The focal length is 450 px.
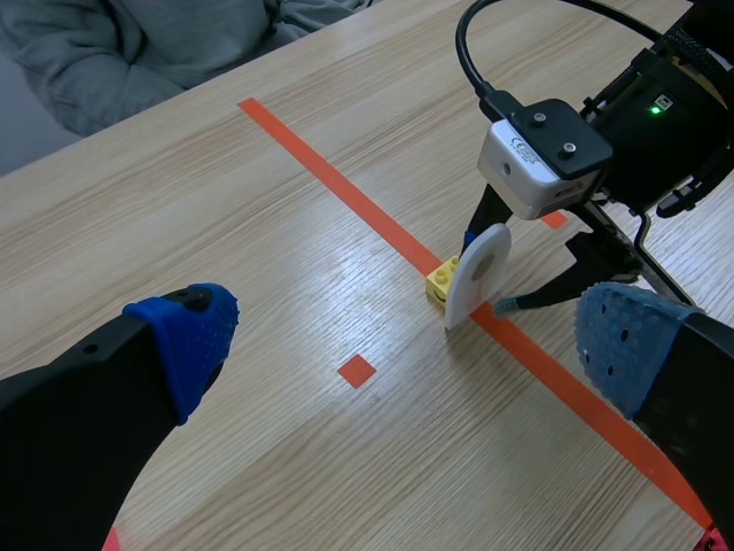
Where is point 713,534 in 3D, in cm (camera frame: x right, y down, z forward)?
(19.4, 14.2, 25.4)

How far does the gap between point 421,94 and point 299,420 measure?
1.195 ft

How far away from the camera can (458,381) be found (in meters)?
0.310

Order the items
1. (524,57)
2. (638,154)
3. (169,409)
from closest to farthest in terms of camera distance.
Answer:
(169,409) → (638,154) → (524,57)

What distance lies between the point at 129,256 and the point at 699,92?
406 mm

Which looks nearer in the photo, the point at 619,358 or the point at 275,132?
the point at 619,358

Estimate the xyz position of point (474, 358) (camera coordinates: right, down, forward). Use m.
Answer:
(0.073, 0.052, 0.318)

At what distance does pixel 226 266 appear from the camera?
1.228 feet

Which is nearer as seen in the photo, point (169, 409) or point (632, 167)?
point (169, 409)

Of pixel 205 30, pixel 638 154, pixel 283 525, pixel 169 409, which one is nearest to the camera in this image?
pixel 169 409

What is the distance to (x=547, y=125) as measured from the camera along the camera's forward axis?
19.1 cm

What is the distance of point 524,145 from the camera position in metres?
0.189

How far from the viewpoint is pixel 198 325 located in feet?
0.316

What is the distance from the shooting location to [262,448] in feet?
0.962

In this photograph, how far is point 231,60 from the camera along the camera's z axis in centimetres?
70.7

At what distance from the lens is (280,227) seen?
0.394 m

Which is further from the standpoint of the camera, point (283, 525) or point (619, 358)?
point (283, 525)

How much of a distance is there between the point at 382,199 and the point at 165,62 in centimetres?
50.6

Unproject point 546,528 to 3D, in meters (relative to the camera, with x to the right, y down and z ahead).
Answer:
(0.102, 0.142, 0.260)

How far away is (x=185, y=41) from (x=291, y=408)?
625 mm

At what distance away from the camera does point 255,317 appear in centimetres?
34.7

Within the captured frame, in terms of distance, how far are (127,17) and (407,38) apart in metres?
0.410

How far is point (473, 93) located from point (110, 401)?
491 mm
